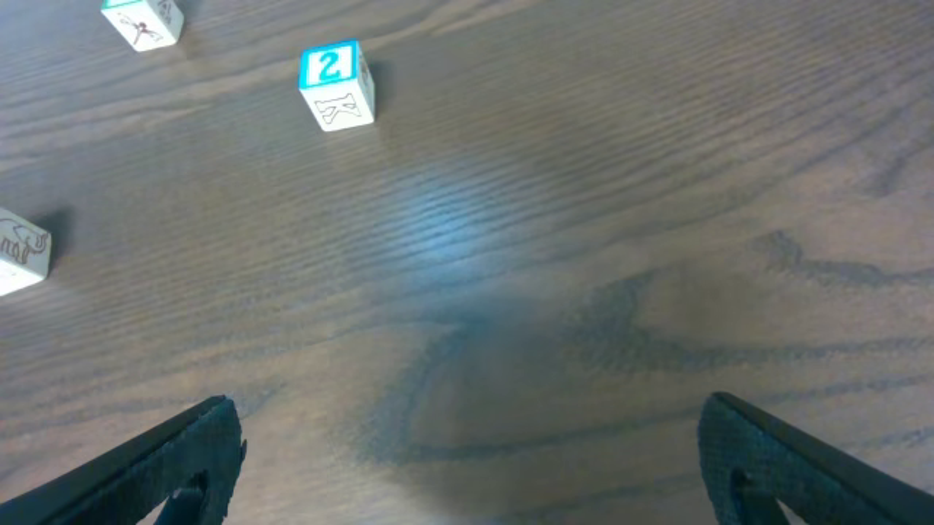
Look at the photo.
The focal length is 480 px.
The side of the gripper that the white block near (148, 21) is on is the left.
The depth of the white block near (148, 21) is 294 mm.
Viewed through the wrist-mounted camera, the white block near (148, 21) is displaced vertically from the gripper's boresight by 86 mm up.
